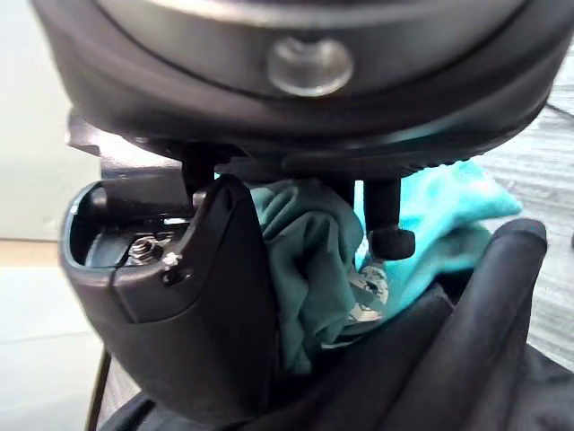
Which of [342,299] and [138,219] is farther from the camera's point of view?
[342,299]

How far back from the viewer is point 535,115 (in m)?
0.07

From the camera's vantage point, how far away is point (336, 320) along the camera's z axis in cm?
9.8

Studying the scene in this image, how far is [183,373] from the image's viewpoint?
69mm

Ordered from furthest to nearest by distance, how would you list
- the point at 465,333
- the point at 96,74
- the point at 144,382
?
the point at 465,333
the point at 144,382
the point at 96,74

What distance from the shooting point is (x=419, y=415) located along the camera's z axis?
11.5cm

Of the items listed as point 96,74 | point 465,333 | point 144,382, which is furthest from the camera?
point 465,333

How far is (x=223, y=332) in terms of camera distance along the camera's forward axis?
65mm

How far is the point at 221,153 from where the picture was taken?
69mm

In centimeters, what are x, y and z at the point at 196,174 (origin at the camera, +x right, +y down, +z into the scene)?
(-2.3, -1.1, 6.6)

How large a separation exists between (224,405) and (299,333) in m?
0.03

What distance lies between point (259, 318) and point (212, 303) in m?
0.03

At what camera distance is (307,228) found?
0.10 m

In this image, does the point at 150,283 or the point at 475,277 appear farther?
the point at 475,277

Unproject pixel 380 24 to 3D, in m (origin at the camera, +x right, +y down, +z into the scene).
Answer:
(0.015, -0.032, 0.045)

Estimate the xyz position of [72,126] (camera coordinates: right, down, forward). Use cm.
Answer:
(-5.7, -2.4, 6.9)

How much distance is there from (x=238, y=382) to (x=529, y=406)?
0.452 feet

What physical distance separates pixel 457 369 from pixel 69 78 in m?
0.16

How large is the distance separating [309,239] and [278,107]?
50 millimetres

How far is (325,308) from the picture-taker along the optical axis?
9.6cm

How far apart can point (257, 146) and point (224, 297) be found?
0.04m

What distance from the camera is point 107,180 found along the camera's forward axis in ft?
0.22

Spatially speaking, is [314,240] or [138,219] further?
[314,240]
